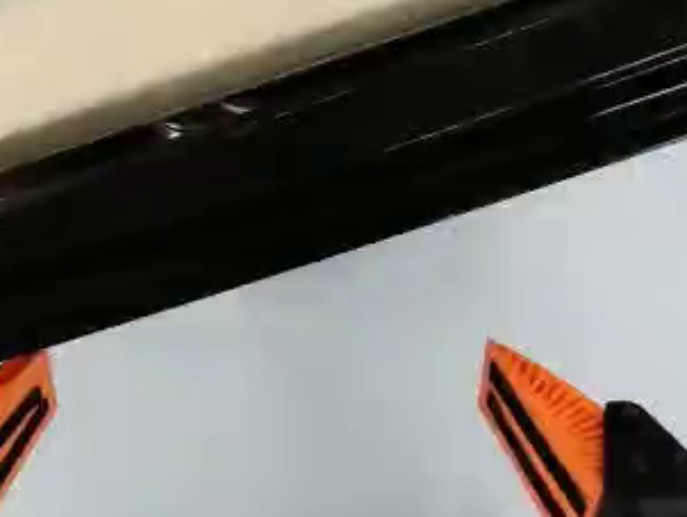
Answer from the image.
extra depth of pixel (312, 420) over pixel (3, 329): 78.1 cm
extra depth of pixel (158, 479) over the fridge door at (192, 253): 77.1 cm
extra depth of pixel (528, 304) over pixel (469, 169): 78.6 cm
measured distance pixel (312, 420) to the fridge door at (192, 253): 82.8 cm
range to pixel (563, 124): 15.0 cm
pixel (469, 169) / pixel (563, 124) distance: 2.6 cm
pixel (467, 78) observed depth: 13.9 cm
